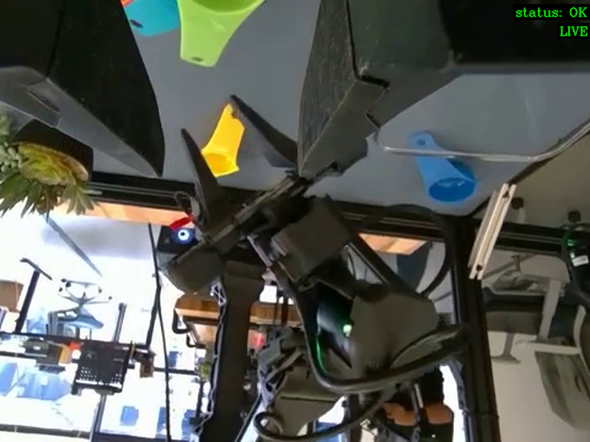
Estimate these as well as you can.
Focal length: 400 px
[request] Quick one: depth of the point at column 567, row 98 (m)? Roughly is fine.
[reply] 0.43 metres
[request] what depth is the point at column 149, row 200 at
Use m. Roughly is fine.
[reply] 0.65 metres
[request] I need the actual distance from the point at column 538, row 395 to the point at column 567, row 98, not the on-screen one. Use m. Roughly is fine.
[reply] 2.66 metres
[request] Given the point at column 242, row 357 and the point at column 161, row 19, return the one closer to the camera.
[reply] The point at column 161, row 19
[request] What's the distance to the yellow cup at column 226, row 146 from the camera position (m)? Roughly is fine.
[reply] 0.50 metres
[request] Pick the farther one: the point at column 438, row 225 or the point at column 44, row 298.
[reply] The point at column 44, row 298
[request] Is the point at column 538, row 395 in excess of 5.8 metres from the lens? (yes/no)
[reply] No
